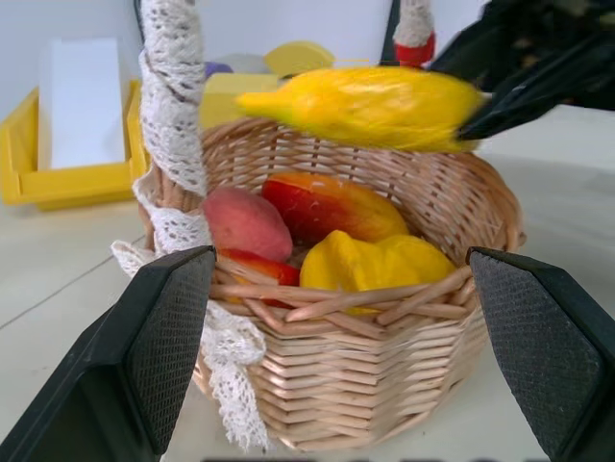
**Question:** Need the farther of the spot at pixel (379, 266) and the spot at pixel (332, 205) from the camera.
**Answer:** the spot at pixel (332, 205)

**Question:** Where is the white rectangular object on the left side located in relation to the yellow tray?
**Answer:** In the yellow tray

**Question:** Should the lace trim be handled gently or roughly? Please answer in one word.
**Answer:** Gently

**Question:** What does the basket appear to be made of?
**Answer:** Woven wicker

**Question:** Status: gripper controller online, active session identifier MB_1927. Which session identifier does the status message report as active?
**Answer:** MB_1927

